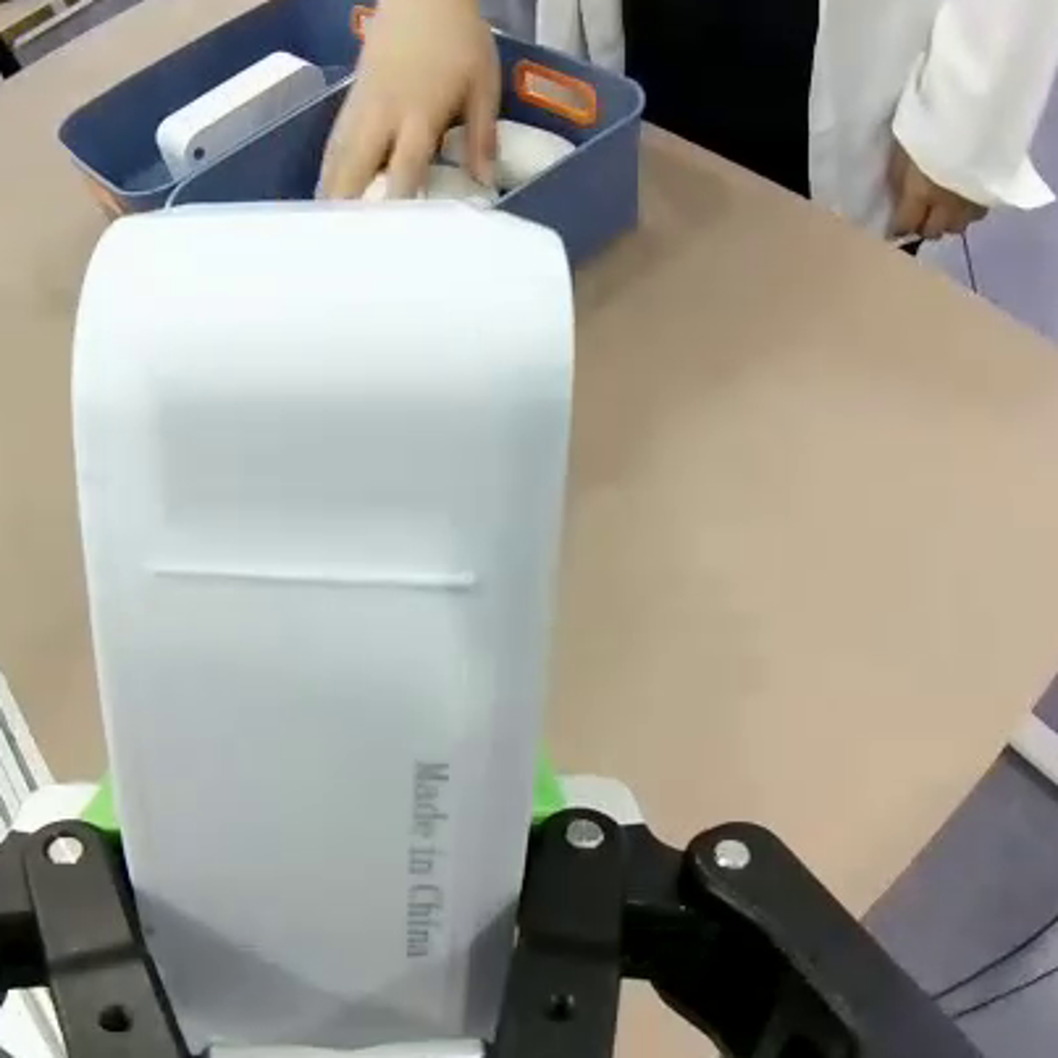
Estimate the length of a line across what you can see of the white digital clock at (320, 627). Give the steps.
True size ≈ 4.4 cm
Opposite edges: (93, 627), (547, 627)
Size in the image = 547 - 93 = 454 px
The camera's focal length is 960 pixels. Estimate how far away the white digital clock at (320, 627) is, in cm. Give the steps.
Depth = focal length × true size / size in the image = 960 × 4.4 / 454 = 9.3 cm
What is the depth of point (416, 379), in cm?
8.2
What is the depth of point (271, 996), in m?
0.104
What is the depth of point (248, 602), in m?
0.088
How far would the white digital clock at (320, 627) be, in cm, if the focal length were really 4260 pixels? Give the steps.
Depth = focal length × true size / size in the image = 4260 × 4.4 / 454 = 41.3 cm
